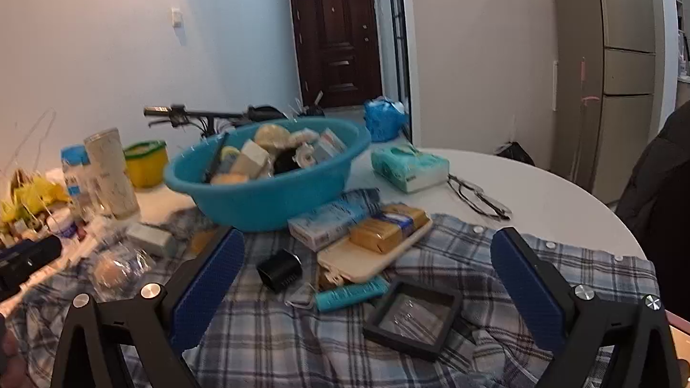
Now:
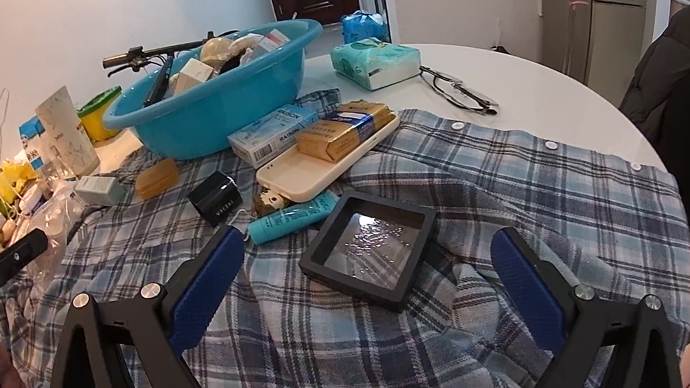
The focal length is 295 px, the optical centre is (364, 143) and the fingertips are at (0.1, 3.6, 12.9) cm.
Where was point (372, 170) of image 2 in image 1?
[413, 262]
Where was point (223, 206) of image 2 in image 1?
[288, 278]
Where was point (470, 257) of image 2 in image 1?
[486, 325]
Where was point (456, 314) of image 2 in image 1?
[475, 362]
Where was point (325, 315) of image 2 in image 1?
[380, 363]
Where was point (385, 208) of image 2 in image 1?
[424, 291]
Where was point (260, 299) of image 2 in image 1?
[328, 351]
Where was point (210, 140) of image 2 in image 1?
[269, 220]
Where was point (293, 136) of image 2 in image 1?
[347, 229]
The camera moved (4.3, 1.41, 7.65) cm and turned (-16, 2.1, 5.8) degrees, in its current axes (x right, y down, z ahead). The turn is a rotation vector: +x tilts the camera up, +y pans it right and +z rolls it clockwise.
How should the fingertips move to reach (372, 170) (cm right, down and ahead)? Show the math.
Same point in image 1: (413, 262)
Lens distortion: too large to triangulate
Estimated depth ~ 24.0 cm
Right of the camera = (x - centre x) * depth / focal length = (372 - 364) * 24.0 / 295 = 0.7 cm
Down from the camera = (y - centre y) * depth / focal length = (170 - 143) * 24.0 / 295 = 2.2 cm
Offset = (right, down, depth) - fingertips = (0.7, 2.2, 24.0) - (0.1, 3.6, 12.9) = (0.6, -1.4, 11.1) cm
Between the fingers? no
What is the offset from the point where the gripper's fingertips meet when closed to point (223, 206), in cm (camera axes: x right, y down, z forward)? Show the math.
Same point in image 1: (288, 278)
Lens distortion: too large to triangulate
Estimated depth ~ 23.5 cm
Right of the camera ~ -12.5 cm
Down from the camera ~ 5.6 cm
Offset = (right, down, depth) - fingertips = (-12.5, 5.6, 23.5) - (0.1, 3.6, 12.9) = (-12.6, 2.0, 10.6) cm
Between the fingers? no
